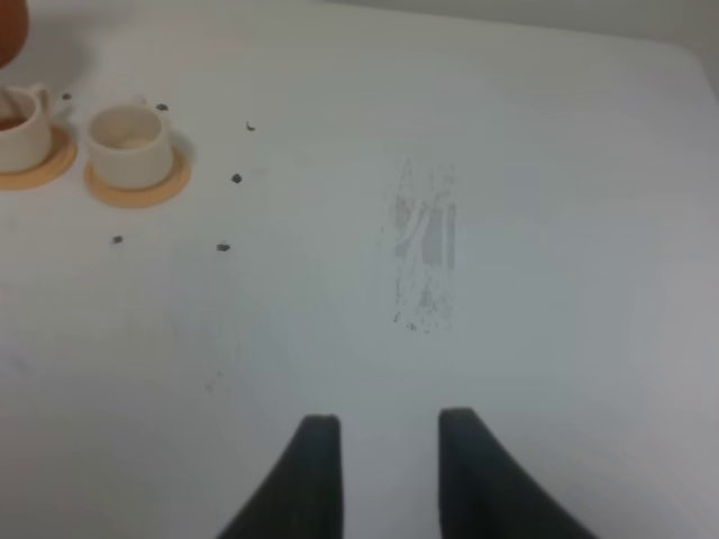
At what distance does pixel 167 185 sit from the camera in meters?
0.501

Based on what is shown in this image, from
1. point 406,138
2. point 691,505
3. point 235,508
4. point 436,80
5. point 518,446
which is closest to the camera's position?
point 691,505

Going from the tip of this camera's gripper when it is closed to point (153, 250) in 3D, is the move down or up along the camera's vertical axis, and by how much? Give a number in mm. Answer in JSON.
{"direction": "up", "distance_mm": 43}

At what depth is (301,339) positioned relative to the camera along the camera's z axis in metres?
0.426

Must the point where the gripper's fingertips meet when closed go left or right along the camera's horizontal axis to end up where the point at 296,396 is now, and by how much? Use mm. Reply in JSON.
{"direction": "left", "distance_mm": 41}

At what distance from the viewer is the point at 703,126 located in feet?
1.998

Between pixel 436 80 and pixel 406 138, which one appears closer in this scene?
pixel 406 138

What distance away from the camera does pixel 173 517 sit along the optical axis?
0.378 ft

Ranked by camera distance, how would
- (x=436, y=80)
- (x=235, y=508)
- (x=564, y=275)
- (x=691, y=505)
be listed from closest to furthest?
(x=691, y=505), (x=235, y=508), (x=564, y=275), (x=436, y=80)

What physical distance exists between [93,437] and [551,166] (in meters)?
0.391

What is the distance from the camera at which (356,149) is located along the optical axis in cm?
55.1

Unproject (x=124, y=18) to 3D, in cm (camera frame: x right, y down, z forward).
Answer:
(-22.2, -23.6, 64.6)

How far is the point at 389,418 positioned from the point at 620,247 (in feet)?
0.746

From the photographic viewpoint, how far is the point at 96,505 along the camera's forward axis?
0.288 ft

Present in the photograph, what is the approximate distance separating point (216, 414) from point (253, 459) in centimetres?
3.6

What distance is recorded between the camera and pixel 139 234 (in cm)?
47.5

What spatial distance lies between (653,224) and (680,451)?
18.26 inches

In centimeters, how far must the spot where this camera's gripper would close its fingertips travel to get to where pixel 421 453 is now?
27.3

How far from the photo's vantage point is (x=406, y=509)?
36.1cm

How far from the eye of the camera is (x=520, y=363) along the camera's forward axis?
0.427 meters

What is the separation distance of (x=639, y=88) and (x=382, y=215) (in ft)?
1.002

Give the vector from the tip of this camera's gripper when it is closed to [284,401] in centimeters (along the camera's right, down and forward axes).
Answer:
(-4.7, 4.6, 27.7)

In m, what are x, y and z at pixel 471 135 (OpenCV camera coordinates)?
(0.092, -0.114, 0.575)

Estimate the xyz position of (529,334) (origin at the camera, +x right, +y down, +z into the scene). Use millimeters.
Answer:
(108, 41, 443)

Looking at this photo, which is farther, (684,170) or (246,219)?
(684,170)

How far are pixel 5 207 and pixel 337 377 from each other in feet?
0.877
